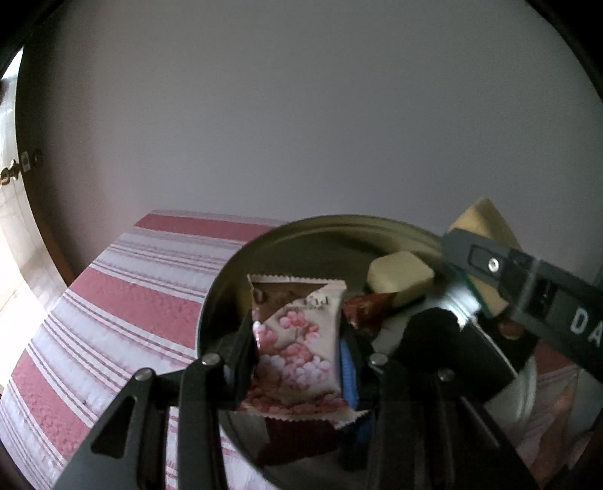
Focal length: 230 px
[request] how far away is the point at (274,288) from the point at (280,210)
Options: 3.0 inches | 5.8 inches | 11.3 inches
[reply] 11.3 inches
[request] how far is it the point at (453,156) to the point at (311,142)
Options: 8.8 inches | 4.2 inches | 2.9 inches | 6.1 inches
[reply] 8.8 inches
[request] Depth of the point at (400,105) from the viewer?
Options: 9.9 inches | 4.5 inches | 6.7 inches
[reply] 9.9 inches
